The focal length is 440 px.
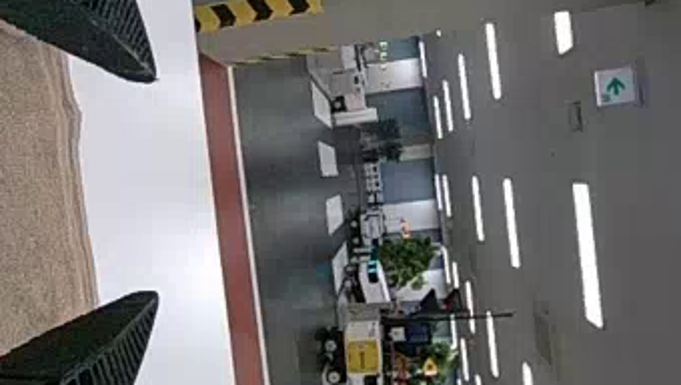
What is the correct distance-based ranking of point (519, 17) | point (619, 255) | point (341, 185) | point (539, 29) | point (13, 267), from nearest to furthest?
point (13, 267) → point (519, 17) → point (619, 255) → point (539, 29) → point (341, 185)

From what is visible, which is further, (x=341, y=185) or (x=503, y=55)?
(x=341, y=185)

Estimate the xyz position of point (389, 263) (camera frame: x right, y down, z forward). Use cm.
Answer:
(101.9, 149.1, 919.3)

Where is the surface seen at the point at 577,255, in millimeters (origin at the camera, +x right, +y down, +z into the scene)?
(2244, 598, 4178)

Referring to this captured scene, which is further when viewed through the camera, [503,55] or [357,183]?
[357,183]

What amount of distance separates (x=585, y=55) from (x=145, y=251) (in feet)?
13.052

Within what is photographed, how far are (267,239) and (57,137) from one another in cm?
345.6

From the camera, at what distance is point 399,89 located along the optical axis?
1038.6cm

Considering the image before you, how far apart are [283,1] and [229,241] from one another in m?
1.579

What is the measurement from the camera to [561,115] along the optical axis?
416.8 cm

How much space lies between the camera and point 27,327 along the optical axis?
0.868 ft

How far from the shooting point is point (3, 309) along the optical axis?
249 mm

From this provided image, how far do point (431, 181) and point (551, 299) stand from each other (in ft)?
19.563

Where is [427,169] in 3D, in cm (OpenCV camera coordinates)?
(213.2, -56.8, 1078.0)

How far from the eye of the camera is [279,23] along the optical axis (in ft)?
7.523

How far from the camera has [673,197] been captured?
2.666 m

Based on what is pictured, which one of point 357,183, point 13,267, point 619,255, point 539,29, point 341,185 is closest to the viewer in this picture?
point 13,267

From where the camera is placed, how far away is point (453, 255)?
33.801 ft

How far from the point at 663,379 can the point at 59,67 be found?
3847mm

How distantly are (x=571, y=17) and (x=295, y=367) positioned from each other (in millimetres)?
3927

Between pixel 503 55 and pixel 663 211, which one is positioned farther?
pixel 503 55

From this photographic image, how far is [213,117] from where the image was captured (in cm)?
282.5

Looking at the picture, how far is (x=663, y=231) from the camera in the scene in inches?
110.05
